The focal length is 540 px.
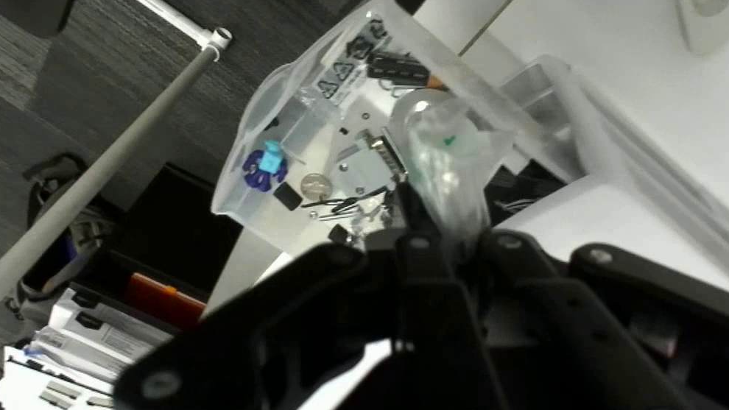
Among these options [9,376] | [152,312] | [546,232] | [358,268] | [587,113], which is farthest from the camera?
[152,312]

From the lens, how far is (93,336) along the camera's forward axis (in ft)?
3.367

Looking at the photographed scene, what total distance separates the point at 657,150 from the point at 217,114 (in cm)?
114.4

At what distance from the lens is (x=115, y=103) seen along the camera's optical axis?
4.585ft

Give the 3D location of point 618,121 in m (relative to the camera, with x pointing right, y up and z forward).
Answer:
(0.187, 0.062, 0.407)

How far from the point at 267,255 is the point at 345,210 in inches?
21.71

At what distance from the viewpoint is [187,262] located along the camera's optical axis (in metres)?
1.270

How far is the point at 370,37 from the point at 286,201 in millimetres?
123

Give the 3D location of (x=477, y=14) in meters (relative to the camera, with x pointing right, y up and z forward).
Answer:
(0.140, 0.237, 0.672)

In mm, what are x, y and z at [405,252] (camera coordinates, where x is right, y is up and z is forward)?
(9, -11, 125)

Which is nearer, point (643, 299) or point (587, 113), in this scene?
point (643, 299)

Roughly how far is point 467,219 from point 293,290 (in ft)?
0.189

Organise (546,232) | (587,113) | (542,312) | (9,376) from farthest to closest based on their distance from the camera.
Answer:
(9,376) → (587,113) → (546,232) → (542,312)

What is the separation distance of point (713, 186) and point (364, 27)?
0.332 metres

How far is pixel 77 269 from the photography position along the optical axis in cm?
133.3

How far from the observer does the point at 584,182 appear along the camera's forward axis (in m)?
0.266

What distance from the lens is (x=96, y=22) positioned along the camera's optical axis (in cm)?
126.6

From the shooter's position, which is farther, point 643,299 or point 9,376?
point 9,376

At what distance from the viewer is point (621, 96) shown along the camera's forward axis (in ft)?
1.348

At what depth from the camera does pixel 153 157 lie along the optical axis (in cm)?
148.1

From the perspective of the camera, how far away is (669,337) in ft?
0.360

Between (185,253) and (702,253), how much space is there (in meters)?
1.176

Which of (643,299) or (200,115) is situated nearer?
(643,299)
